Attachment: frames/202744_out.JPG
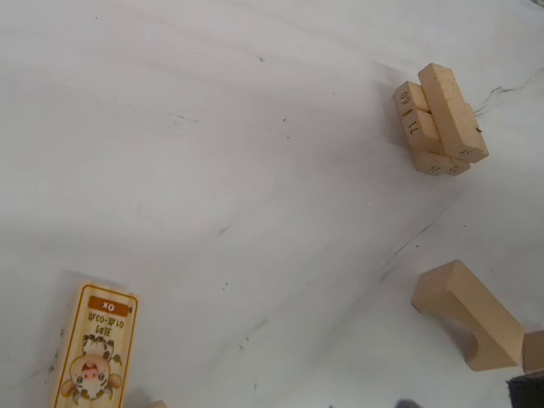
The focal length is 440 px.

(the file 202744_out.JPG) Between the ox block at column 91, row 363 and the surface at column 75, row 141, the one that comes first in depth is the ox block at column 91, row 363.
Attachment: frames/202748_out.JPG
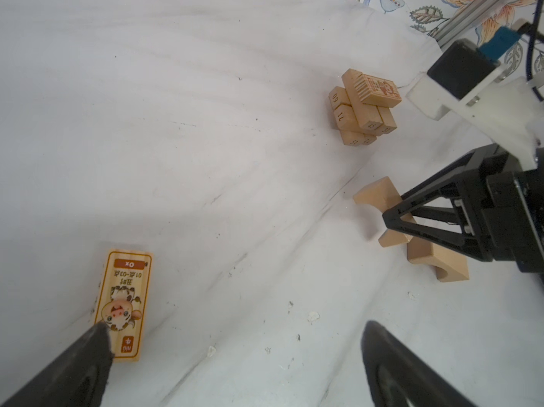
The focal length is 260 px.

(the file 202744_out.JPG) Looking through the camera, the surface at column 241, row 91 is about 319 mm away.
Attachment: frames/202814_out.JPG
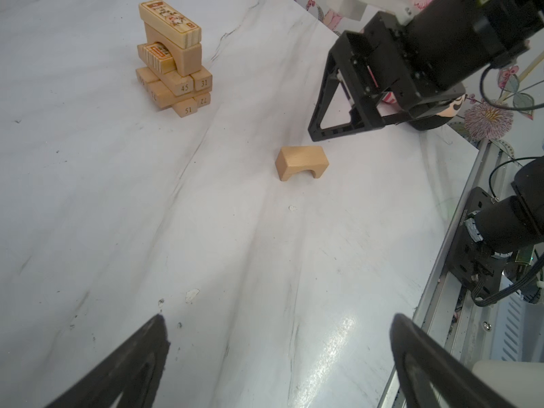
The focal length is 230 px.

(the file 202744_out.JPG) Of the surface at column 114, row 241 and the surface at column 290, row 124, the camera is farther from the surface at column 290, row 124.
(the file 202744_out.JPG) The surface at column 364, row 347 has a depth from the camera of 289 mm.
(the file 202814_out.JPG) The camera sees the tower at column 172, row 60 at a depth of 260 mm.
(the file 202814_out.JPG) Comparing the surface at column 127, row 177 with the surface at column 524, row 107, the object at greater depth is the surface at column 524, row 107.
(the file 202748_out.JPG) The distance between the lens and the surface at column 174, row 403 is 161 mm.
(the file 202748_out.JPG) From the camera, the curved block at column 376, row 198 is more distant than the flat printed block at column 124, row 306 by 125 mm.
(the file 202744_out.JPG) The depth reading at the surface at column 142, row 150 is 252 mm.
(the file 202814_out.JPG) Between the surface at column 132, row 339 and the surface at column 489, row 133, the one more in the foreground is the surface at column 132, row 339.
